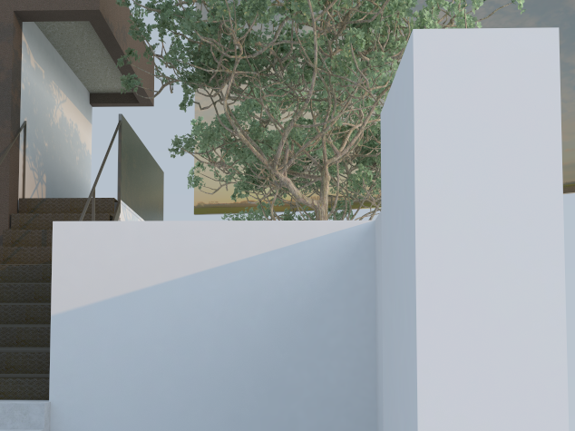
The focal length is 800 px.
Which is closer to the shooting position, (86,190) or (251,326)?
(251,326)

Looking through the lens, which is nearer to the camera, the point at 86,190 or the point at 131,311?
the point at 131,311

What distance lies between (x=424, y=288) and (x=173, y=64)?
7.58 m

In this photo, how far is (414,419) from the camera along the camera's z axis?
263cm

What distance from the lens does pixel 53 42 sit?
1071 cm

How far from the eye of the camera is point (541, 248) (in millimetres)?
2651

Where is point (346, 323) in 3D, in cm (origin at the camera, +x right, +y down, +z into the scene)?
(49, 90, 660)

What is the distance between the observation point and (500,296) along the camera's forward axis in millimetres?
2625

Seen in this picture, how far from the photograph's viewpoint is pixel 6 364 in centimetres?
697

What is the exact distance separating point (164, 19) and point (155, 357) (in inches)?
157

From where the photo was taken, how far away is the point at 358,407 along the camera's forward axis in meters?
6.49

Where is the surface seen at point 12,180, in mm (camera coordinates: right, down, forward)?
(-3124, -399, 9095)

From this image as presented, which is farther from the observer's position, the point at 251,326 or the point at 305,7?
the point at 305,7

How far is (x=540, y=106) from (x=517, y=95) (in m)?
0.09

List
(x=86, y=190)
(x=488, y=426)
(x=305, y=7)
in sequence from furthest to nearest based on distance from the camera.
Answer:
(x=86, y=190) > (x=305, y=7) > (x=488, y=426)

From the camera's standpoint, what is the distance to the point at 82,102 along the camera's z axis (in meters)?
12.3

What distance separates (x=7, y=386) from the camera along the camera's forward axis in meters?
6.70

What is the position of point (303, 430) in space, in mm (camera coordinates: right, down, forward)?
(132, 1765, 6457)

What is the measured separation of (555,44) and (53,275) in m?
4.97

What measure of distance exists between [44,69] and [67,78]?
1.06m

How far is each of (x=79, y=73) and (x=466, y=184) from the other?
1007cm

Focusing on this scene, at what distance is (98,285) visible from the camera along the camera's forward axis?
6664mm

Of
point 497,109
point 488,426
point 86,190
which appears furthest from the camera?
point 86,190
